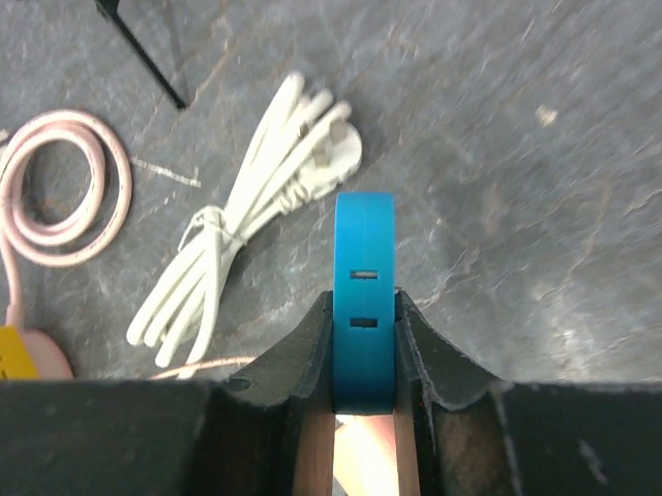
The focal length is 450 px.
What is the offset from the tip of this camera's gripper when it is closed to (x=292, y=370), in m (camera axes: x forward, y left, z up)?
(-0.065, 0.019, -0.005)

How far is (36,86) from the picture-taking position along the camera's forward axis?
1.131 ft

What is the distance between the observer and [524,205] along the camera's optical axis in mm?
208

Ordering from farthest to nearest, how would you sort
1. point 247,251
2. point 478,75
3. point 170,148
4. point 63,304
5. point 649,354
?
point 63,304
point 170,148
point 247,251
point 478,75
point 649,354

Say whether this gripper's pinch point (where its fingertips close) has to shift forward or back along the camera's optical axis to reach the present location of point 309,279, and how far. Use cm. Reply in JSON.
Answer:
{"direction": "forward", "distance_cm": 10.3}

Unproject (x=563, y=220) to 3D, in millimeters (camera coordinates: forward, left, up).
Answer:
(200, -109, 13)

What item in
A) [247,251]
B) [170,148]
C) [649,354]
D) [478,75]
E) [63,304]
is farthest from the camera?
[63,304]

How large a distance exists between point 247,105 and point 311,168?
0.080 meters

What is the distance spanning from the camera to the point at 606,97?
7.66 inches

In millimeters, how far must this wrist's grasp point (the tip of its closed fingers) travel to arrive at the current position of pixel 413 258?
86

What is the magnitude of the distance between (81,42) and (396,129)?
9.58 inches

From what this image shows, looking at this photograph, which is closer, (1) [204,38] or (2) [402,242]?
(2) [402,242]

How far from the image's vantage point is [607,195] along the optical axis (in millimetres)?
193

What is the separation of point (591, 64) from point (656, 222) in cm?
7.9

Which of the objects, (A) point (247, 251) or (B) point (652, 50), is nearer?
(B) point (652, 50)

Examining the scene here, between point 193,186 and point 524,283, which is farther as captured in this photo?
point 193,186

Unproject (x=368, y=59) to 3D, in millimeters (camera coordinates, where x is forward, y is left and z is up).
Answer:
(242, -21, 102)

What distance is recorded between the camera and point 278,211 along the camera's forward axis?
24.3 centimetres

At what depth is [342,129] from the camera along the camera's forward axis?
220 mm

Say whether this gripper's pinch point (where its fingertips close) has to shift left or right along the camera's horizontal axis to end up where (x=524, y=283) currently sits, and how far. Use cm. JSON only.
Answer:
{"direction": "right", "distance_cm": 8.1}

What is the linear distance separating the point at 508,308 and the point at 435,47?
13.8 centimetres

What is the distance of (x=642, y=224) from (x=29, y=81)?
410 millimetres

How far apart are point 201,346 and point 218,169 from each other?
0.105 meters

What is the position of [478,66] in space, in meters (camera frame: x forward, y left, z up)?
(0.218, -0.074, 0.091)

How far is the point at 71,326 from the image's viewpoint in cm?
32.4

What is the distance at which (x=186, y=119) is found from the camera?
0.289 m

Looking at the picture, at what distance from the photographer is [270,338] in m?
0.261
